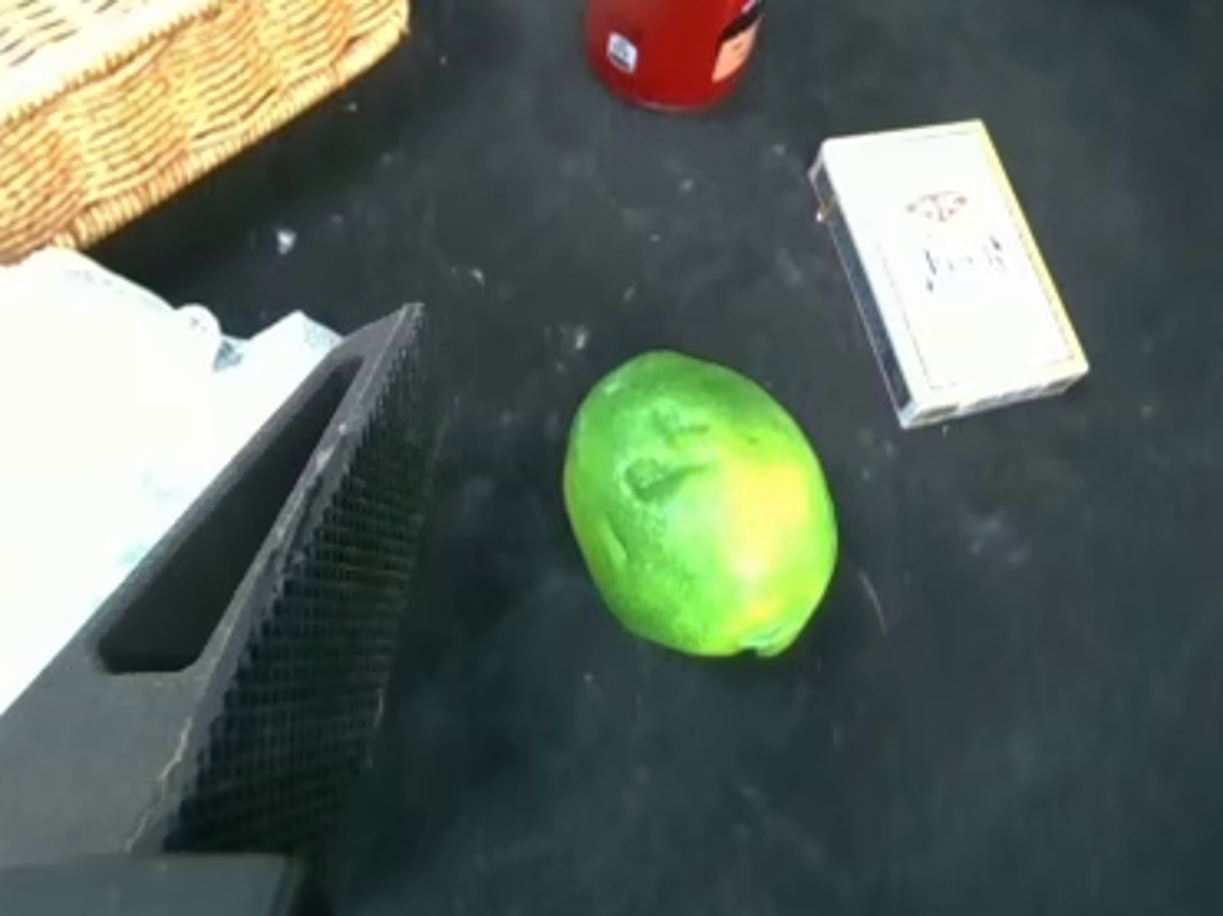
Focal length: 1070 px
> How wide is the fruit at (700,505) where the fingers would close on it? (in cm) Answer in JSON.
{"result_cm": 6.0}
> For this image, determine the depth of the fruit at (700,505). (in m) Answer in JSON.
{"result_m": 0.248}
